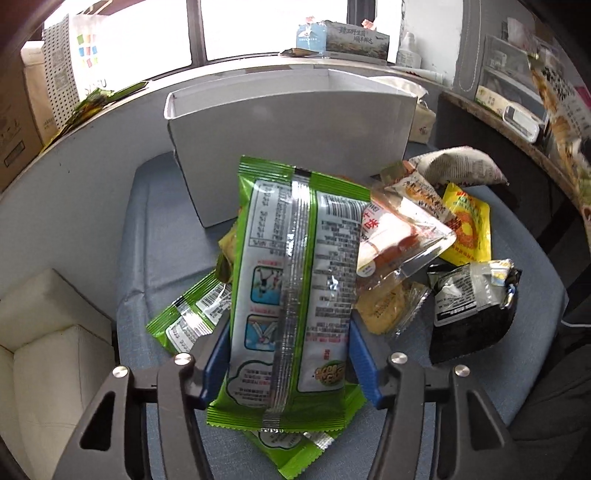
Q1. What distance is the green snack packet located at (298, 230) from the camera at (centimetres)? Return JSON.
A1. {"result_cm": 11}

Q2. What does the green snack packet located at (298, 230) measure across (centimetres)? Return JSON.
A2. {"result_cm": 6}

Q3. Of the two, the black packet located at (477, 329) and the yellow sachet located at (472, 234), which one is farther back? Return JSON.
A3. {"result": "yellow sachet"}

